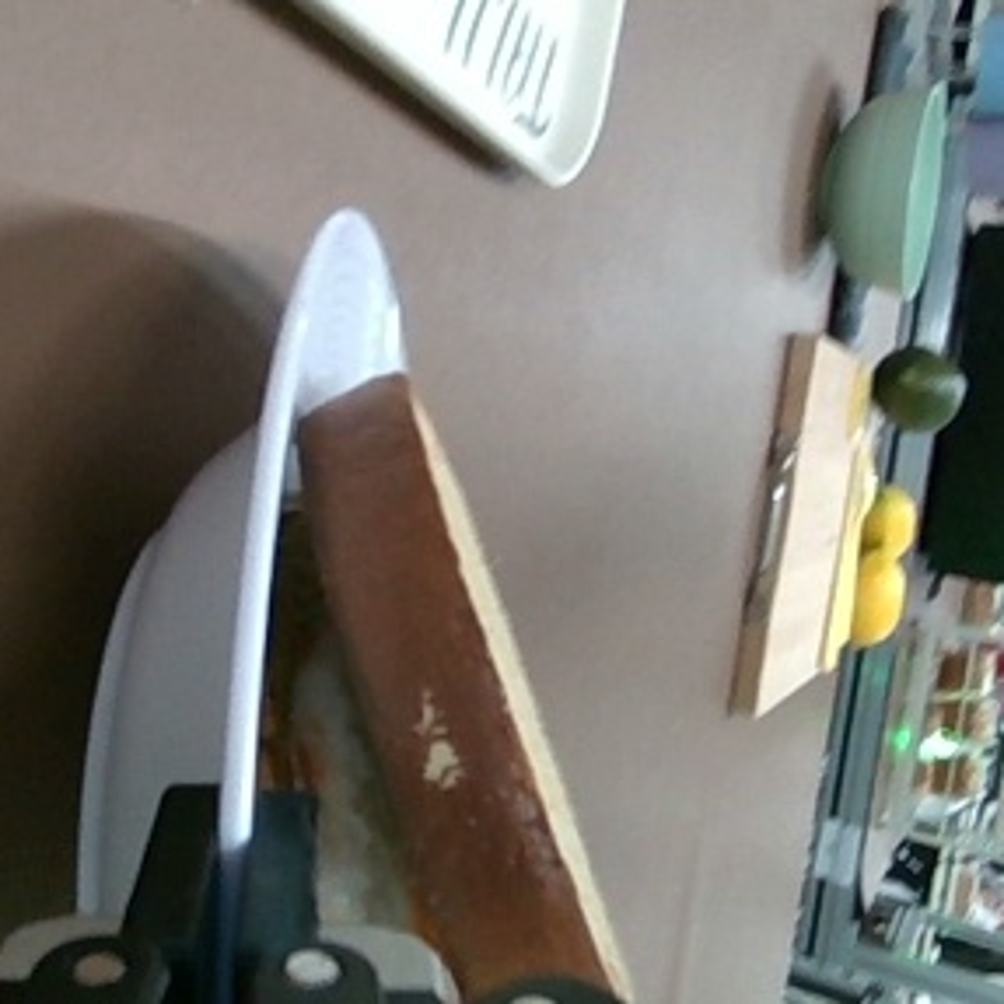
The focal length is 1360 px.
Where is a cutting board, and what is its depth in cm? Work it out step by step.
Location: (813, 512)
Endpoints: (782, 698), (840, 346)
Size in pixels = sqrt((840 - 782)^2 + (698 - 346)^2) = 357 px
Actual size ≈ 23.4 cm
Distance = focal length * actual size / size in pixels = 1360 * 23.4 / 357 = 89.1 cm
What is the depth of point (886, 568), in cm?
110.1
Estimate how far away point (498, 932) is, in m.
0.155
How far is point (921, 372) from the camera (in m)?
1.004
